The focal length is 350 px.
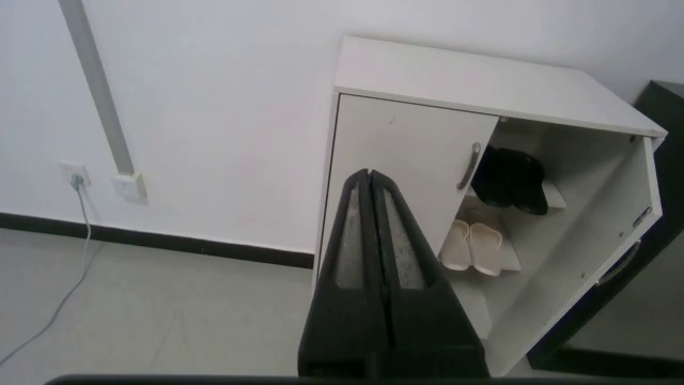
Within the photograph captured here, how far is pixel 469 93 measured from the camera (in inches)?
19.81

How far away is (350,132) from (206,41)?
16.11 inches

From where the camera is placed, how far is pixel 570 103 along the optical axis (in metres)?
0.528

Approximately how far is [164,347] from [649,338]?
3.991ft

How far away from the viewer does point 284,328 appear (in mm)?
962

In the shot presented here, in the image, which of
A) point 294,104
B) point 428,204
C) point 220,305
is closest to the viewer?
point 428,204

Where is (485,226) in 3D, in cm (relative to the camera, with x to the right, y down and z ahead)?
(35.1, 7.1, 83.0)

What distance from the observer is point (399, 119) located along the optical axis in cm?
49.1

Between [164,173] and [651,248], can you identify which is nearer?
[651,248]

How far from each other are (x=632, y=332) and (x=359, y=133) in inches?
33.61

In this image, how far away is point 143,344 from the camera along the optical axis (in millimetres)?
888

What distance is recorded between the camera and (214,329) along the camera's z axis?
0.936m

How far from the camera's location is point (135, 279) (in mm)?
1019

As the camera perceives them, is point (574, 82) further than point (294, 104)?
No

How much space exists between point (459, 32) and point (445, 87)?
23.3 centimetres

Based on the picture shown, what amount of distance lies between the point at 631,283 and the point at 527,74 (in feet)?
1.495

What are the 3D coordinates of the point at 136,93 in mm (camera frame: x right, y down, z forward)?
(-456, -232, 782)

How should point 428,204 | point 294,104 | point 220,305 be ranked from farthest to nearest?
point 220,305
point 294,104
point 428,204

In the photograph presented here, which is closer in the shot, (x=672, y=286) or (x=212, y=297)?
(x=672, y=286)

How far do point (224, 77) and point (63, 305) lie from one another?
2.547ft

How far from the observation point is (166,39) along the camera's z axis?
70.3 cm

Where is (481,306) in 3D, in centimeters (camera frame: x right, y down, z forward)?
(38.4, 29.6, 93.4)

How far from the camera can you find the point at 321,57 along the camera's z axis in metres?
0.706
